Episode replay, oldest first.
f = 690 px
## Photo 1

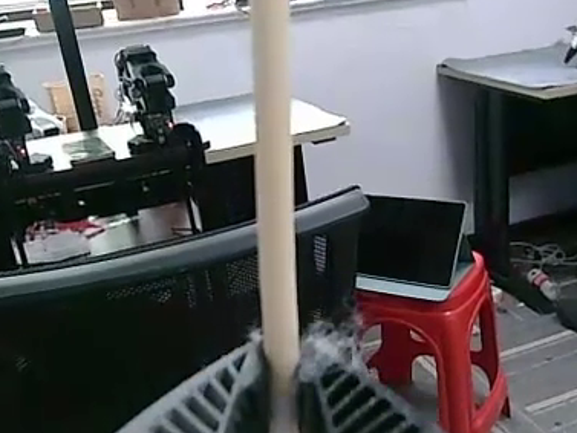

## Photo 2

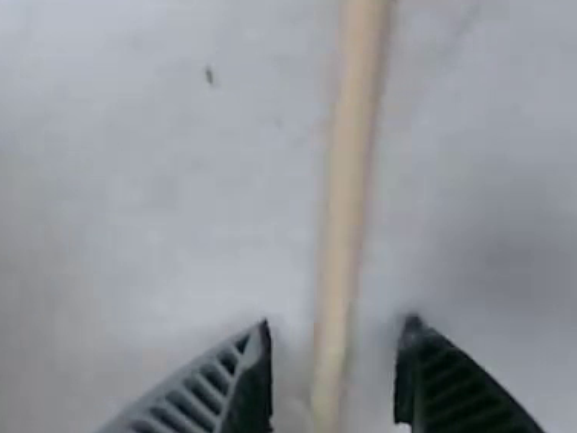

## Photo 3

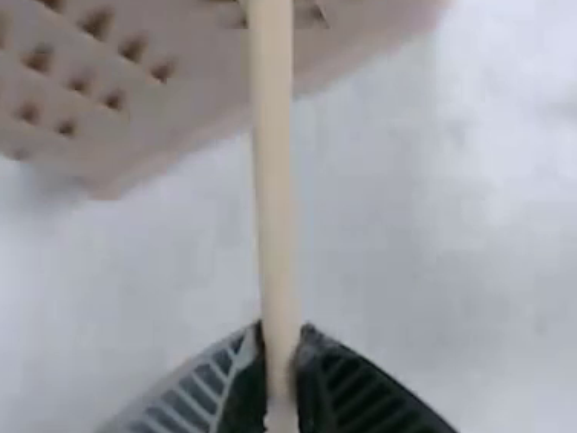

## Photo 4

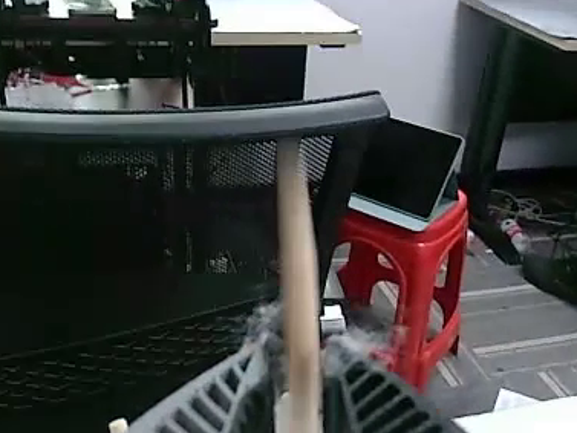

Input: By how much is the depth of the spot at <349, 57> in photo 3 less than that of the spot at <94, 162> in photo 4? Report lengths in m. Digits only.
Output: 0.27
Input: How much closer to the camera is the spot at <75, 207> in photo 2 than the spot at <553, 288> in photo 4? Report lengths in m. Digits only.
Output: 1.71
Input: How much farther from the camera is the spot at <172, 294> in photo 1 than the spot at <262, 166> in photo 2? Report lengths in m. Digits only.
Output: 0.41
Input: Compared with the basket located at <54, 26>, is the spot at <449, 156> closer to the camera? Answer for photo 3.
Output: Nope
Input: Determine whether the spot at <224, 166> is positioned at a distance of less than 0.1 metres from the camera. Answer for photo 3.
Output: Nope
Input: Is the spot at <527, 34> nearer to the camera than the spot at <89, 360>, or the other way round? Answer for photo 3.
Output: spot at <527, 34>
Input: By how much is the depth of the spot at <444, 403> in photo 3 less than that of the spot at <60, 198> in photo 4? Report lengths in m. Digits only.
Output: 0.30
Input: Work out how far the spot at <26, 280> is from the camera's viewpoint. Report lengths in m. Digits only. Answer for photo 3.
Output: 0.25
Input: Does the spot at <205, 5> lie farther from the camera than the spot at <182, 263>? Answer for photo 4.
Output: Yep
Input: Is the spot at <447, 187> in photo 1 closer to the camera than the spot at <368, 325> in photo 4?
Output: Nope
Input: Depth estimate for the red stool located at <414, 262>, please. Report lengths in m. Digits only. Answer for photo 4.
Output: 1.30
